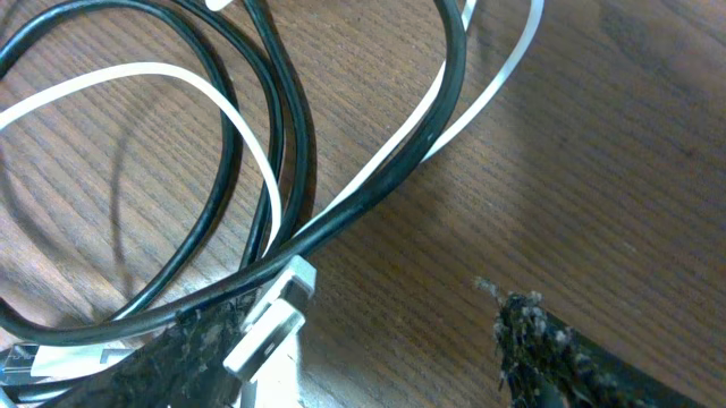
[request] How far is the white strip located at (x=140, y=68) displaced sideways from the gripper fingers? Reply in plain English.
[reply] For the white strip located at (x=140, y=68): 8.3 centimetres to the left.
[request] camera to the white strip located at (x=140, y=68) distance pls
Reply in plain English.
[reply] I'd say 13.7 centimetres.
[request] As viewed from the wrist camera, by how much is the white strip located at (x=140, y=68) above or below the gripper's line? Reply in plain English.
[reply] Offset is 6.0 centimetres up.
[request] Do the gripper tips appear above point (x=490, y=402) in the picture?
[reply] Yes.
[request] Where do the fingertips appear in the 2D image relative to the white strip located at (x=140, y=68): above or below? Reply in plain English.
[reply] In the 2D image, the fingertips are below the white strip located at (x=140, y=68).
